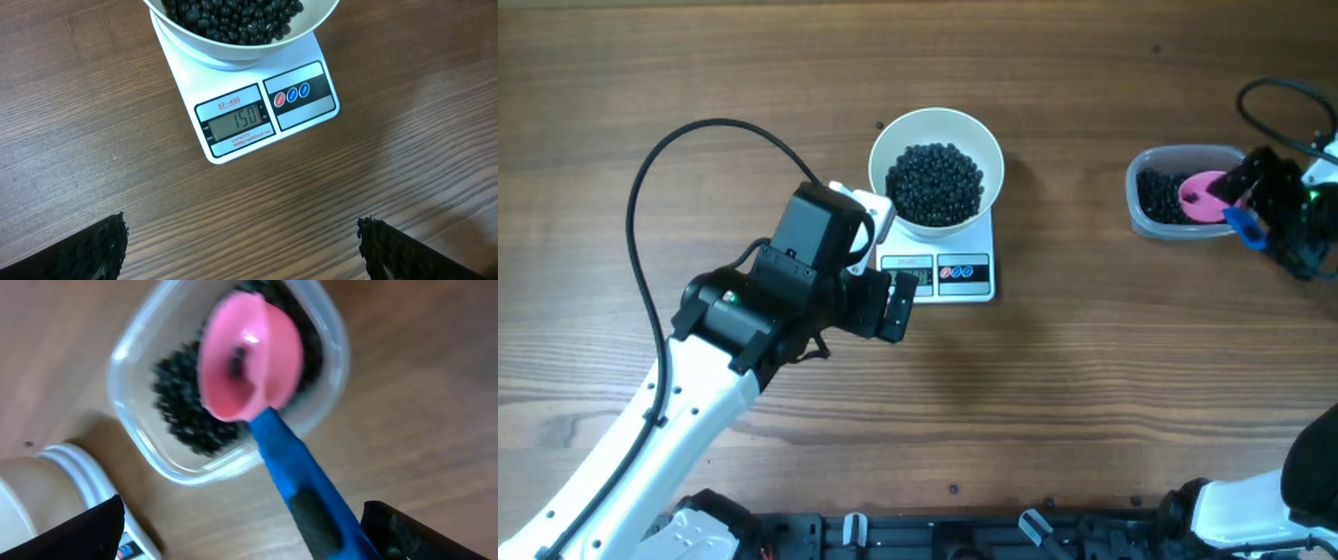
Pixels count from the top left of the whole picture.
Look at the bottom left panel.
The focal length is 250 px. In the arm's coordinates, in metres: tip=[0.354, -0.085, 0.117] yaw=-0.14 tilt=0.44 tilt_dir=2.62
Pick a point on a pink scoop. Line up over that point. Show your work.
Pink scoop: pixel (249, 362)
Where the gripper would land: (309, 423)
Error right in the picture ≈ -0.032 m
Error up in the picture ≈ 0.051 m
Picture right, in the arm's axes = (cos(yaw), sin(yaw)) = (cos(-0.14), sin(-0.14)) = (0.990, -0.140)
Picture up, in the arm's axes = (-sin(yaw), cos(yaw)) = (0.140, 0.990)
Move = error right · picture right + error up · picture up = -0.032 · (0.990, -0.140) + 0.051 · (0.140, 0.990) = (-0.025, 0.055) m
Goal = tip + move = (0.354, -0.085) + (-0.025, 0.055) = (0.329, -0.030) m
Distance to move = √((-0.025)² + 0.055²) = 0.060 m
Already lined up (within 0.02 m)? 0.060 ≥ 0.02, so no
